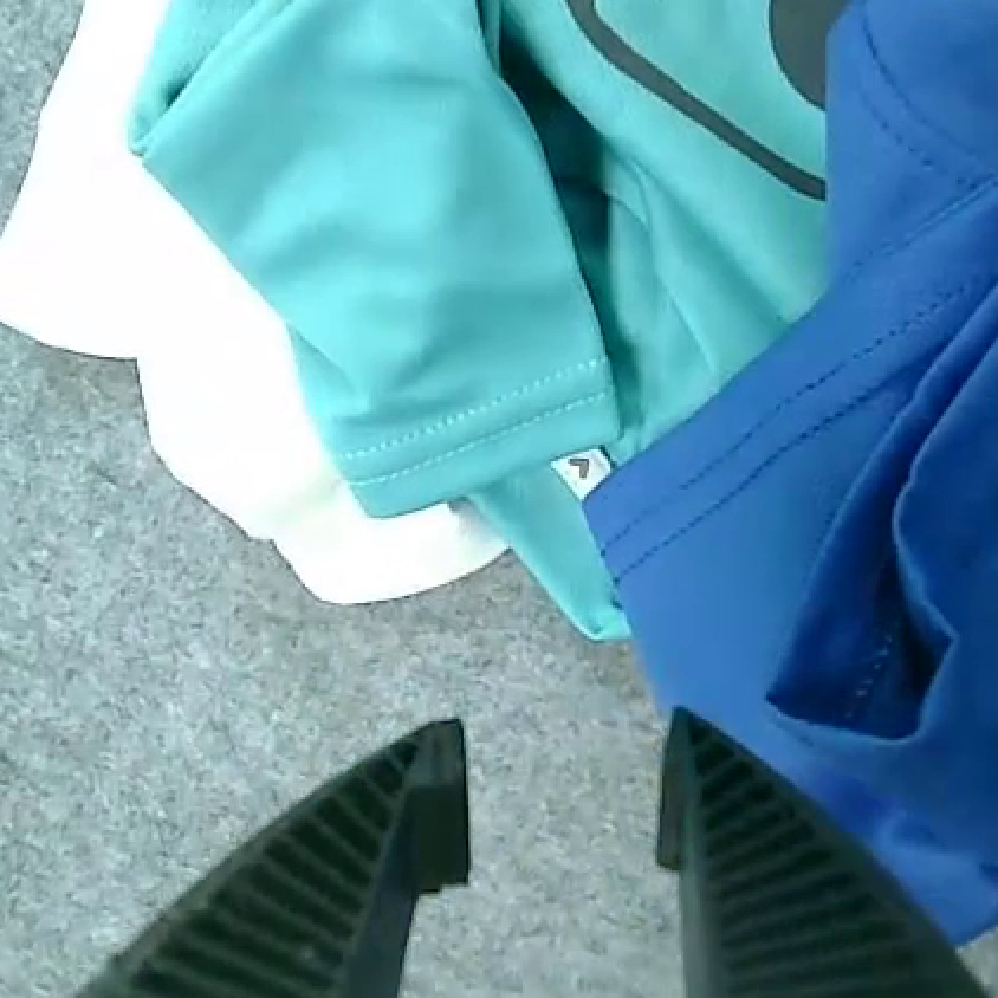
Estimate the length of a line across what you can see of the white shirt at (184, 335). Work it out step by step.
True span ≈ 13.9 cm
Edges: (42, 109), (354, 603)
Span in the image = √((354 − 42)² + (603 − 109)²) = 584 px
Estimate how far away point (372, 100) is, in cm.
17.9
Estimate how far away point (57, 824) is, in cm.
27.7
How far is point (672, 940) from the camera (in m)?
0.246
